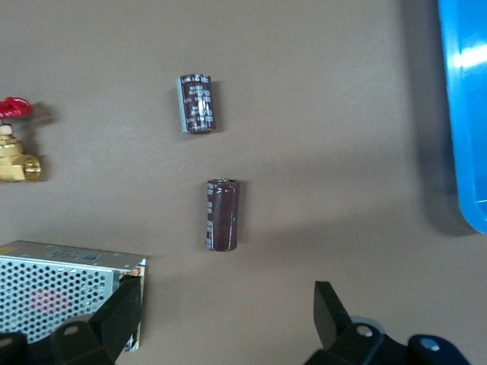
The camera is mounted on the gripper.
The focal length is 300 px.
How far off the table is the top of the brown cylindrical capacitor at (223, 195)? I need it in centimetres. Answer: It reaches 2.9 cm.
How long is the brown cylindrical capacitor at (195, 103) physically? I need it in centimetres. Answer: It measures roughly 4.8 cm.
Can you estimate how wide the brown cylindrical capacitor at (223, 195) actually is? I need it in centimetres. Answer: It's about 2.5 cm across.
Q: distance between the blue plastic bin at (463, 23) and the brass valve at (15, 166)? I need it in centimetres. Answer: Around 42.0 cm.
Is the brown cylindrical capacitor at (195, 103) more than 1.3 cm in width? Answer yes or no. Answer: yes
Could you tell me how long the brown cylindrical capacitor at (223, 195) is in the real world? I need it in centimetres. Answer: My estimate is 6.4 cm.
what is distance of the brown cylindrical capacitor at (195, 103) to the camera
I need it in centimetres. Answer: Around 24.4 cm.
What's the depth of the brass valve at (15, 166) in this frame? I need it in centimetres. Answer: 25.5 cm.
